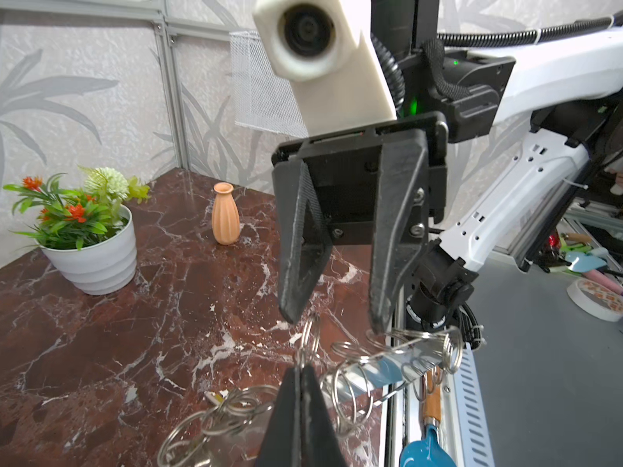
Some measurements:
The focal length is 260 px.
> Quick one: point (206, 298) or point (506, 288), which is farther out from the camera? Reply in plain English.
Out of point (506, 288) and point (206, 298), the one further from the camera is point (506, 288).
> Quick one: point (64, 118) or point (73, 317), which is farther out from the camera? Reply in plain English.
Out of point (73, 317) and point (64, 118), the one further from the camera is point (64, 118).
> Quick one: point (99, 266) or point (465, 155), which is farther out from the camera? Reply in plain English.
Out of point (465, 155) and point (99, 266), the one further from the camera is point (465, 155).
> Estimate the distance from the camera to point (164, 251). In mm, please. Reply in plain English.
The distance between the lens and point (164, 251) is 551 mm.
> What's the as-the-crow-flies distance from point (206, 298) to point (73, 317)? In mm, please. Reply in plain English.
The 3D distance between point (206, 298) and point (73, 317) comes to 206 mm.
